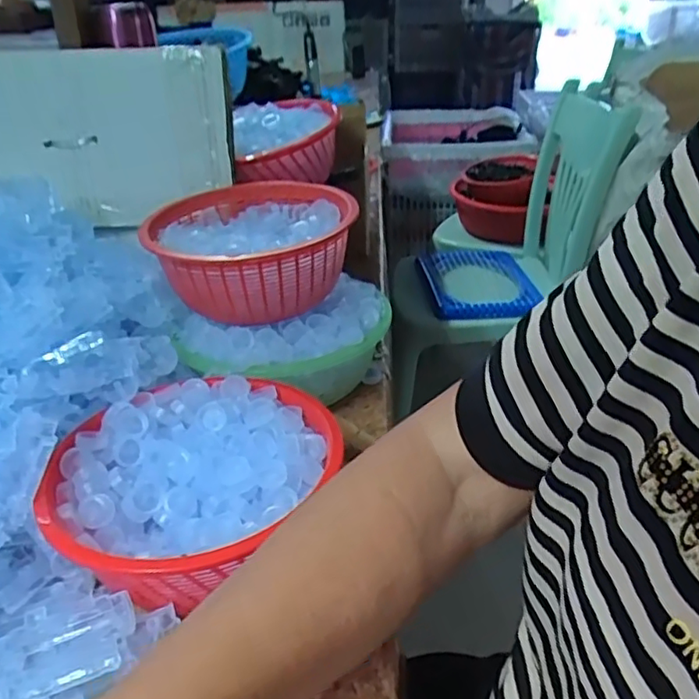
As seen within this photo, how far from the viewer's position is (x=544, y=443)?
267mm

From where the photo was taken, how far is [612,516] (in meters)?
0.230

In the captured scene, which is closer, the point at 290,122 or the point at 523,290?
the point at 290,122

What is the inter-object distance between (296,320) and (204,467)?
0.176m

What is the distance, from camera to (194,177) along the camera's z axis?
2.828ft

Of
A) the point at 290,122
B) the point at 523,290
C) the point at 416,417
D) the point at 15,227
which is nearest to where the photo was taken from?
the point at 416,417

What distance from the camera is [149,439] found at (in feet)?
1.374

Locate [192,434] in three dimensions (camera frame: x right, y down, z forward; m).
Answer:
(-0.106, 0.057, 0.421)

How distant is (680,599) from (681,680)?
0.90 inches

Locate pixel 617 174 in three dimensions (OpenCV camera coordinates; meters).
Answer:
(0.510, -0.333, 1.188)

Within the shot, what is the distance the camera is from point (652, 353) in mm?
224

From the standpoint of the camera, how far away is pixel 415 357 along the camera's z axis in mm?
1356

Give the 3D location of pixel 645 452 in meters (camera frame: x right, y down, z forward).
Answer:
(0.108, 0.037, 0.227)

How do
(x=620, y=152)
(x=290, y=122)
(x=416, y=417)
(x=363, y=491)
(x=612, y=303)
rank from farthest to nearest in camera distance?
(x=620, y=152) > (x=290, y=122) > (x=416, y=417) > (x=363, y=491) > (x=612, y=303)

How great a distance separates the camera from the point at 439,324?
1360 mm

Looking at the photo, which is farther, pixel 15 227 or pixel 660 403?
pixel 15 227

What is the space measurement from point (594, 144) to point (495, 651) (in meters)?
1.353

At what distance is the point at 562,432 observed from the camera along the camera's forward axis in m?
0.259

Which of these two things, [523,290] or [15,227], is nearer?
[15,227]

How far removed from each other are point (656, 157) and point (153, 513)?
1.004m

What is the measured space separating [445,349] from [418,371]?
7.6 centimetres

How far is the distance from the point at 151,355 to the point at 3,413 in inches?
5.10

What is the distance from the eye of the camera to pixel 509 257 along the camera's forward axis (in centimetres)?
175.4
